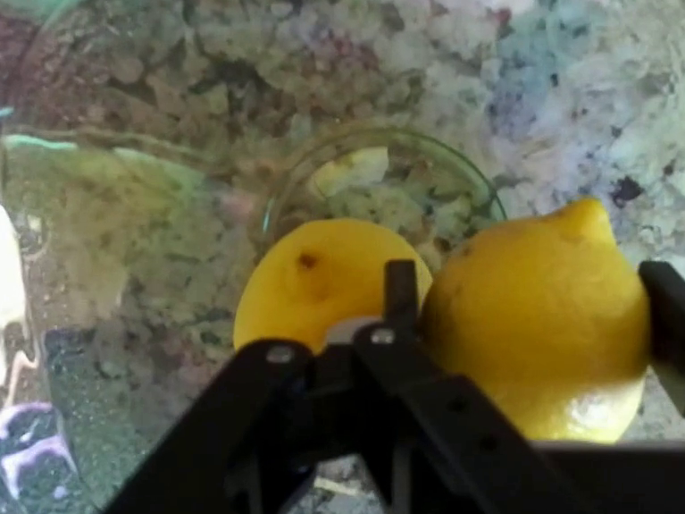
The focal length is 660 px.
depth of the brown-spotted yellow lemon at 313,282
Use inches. Looks like 6.9 in.
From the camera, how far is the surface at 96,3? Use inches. Around 9.0 in.
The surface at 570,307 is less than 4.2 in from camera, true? no
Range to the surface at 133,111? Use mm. Estimated at 237 mm.
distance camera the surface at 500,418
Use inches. 3.6 in, roughly.
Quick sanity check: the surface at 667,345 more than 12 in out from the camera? no
